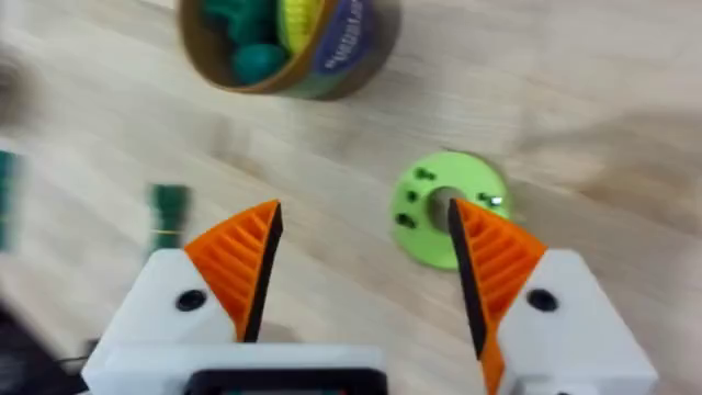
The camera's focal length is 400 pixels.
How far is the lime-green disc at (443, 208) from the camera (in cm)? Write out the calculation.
Actual size ≈ 8.9 cm
Opposite edges: (403, 247), (488, 165)
Apparent size = √((488 − 403)² + (247 − 165)²) = 118 px
Distance from the camera = focal length × actual size / apparent size = 400 × 8.9 / 118 = 30.2 cm
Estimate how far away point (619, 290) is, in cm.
26.9
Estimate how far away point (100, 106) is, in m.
0.521
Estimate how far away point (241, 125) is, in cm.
41.3
